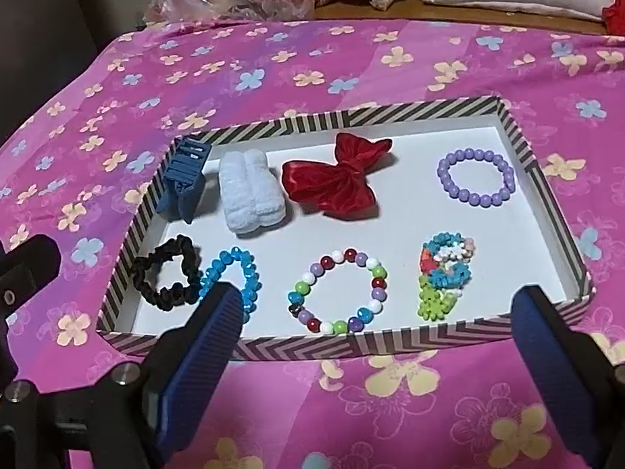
Q1. Of the two, the red bow located at x=338, y=177 and the striped-rim white tray located at x=546, y=202, which is closest to the camera?
A1. The striped-rim white tray

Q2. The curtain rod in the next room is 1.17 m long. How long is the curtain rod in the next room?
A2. The curtain rod in the next room is 1.17 m long.

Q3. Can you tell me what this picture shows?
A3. A shallow white tray with a striped rim holds hair accessories and beaded bracelets on a pink floral cloth, with dark gripper fingers in the foreground.

Q4. Grasp planning: width of the white scrunchie located at x=253, y=190?
A4. 4.6 centimetres

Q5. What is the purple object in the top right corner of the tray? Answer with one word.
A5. Bracelet

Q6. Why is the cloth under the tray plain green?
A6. The cloth isn't plain green; it is pink with a flower pattern.

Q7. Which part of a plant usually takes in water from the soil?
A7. A plant's roots usually take in water from the soil.

